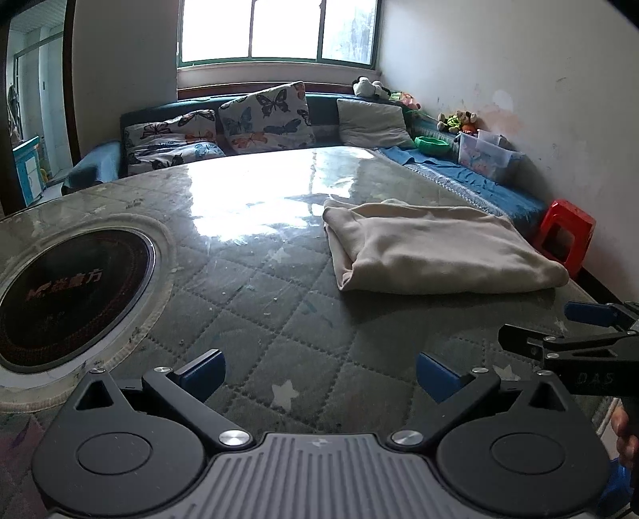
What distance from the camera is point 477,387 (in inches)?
3.13

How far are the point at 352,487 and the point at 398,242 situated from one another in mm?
249

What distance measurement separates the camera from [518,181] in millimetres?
1657

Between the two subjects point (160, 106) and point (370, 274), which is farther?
point (160, 106)

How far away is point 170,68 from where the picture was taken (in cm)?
141.0

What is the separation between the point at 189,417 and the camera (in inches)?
2.64

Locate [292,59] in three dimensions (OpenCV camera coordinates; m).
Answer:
(-0.282, -2.155, 2.270)

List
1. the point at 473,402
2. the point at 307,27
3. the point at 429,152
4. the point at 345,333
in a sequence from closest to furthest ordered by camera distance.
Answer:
the point at 473,402 → the point at 345,333 → the point at 429,152 → the point at 307,27

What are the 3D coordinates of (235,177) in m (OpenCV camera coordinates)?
(-0.146, -0.177, 0.466)

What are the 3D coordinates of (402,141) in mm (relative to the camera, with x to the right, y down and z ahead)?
(609, -1059, 2006)

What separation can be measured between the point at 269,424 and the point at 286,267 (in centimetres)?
15.1

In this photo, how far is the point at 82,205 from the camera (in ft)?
1.248

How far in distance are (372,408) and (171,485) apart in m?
0.144

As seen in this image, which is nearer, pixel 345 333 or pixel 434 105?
pixel 345 333

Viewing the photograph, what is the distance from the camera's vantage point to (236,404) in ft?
0.535

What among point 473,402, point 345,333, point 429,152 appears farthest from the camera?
point 429,152

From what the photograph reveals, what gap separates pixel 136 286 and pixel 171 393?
0.212 m

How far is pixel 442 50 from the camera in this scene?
5.845 feet

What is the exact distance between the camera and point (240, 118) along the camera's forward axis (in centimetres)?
166.7

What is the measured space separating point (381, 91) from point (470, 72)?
778 mm

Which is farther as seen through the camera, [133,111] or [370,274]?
[133,111]

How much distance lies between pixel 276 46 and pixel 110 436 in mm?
3111

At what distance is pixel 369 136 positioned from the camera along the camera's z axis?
6.526 feet
